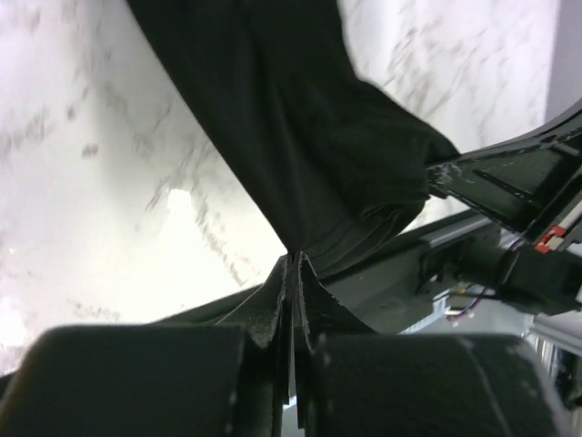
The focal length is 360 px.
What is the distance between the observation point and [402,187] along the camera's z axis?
26.6 cm

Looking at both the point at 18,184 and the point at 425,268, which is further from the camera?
the point at 425,268

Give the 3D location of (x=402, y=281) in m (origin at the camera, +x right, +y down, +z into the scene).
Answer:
(0.139, 0.081, 0.465)

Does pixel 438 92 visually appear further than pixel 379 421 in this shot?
Yes

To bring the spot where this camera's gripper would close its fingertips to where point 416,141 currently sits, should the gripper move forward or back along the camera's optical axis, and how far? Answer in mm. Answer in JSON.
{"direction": "forward", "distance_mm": 113}

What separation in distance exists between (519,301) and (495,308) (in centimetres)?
21.7

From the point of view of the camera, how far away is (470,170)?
0.830 ft

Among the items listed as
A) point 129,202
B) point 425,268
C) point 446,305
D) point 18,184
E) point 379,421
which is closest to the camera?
point 379,421

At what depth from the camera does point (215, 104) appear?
10.17 inches

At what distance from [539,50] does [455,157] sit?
450 millimetres

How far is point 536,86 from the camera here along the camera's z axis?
0.571m

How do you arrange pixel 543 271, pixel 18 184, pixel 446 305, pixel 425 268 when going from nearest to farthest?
pixel 18 184 < pixel 543 271 < pixel 425 268 < pixel 446 305

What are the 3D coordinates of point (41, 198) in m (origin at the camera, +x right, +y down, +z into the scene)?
(-0.164, -0.014, 0.226)

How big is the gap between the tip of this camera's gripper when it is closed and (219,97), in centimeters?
16.3

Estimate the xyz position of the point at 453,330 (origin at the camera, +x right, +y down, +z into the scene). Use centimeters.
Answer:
(25.0, 17.7, 56.4)

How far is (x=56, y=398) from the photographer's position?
0.099 feet

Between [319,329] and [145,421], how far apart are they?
50 millimetres

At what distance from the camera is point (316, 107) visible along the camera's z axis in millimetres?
290

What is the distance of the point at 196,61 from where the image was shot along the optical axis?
0.251 metres

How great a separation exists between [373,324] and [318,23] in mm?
341

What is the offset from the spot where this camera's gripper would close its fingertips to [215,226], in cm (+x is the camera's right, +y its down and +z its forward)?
(-6.7, -1.3, 15.1)

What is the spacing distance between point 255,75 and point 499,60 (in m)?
0.400

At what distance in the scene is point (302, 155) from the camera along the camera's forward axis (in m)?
0.296

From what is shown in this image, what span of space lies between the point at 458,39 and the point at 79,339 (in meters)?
0.511

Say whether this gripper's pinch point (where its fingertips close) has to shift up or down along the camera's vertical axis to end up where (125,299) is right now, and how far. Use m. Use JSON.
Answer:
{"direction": "down", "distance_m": 0.043}

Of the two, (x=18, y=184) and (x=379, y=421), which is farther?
(x=18, y=184)

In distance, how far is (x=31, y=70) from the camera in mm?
211
